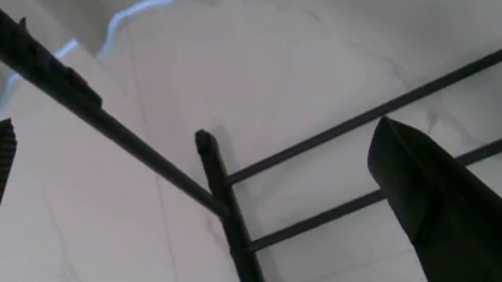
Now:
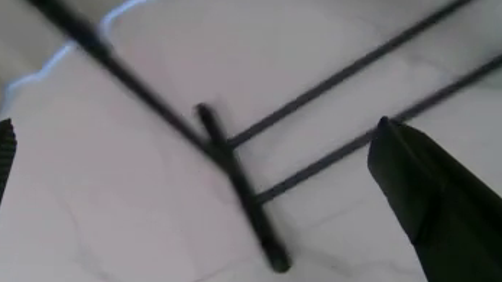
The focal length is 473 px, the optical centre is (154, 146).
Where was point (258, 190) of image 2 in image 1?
[252, 235]
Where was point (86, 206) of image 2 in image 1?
[74, 221]
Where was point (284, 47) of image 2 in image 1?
[297, 79]
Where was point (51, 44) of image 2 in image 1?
[53, 41]
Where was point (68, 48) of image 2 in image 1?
[71, 48]
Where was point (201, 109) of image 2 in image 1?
[202, 137]
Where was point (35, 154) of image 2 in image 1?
[29, 156]
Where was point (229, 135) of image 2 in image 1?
[228, 170]
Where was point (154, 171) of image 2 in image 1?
[146, 195]
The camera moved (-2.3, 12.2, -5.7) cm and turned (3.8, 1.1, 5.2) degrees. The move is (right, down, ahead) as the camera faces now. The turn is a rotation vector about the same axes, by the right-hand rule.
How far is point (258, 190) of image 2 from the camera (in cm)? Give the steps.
Same point in image 1: (252, 235)
Lens distortion: small
With the camera's turn undone = (252, 235) rotated by (-3.8, -1.1, -5.2) degrees = (253, 258)
Parallax in y = 258 - 190 = 68 px
Pixels from centre = 258 - 146 = 112 px
Depth = (focal length · move down - pixels from centre · move ahead) / parallax = (473 · 12.2 - 112 · (-5.7)) / 68 = (5770.6 - (-638.4)) / 68 = 6409 / 68 = 94.2 cm
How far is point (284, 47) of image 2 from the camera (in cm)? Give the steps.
Same point in image 1: (297, 79)
Lens distortion: small
With the camera's turn undone = (297, 79) rotated by (-3.8, -1.1, -5.2) degrees = (281, 99)
Parallax in y = 99 - 47 = 52 px
Pixels from centre = 99 - 146 = -47 px
Depth = (focal length · move down - pixels from centre · move ahead) / parallax = (473 · 12.2 - (-47) · (-5.7)) / 52 = (5770.6 - 267.9) / 52 = 5502.7 / 52 = 105.8 cm
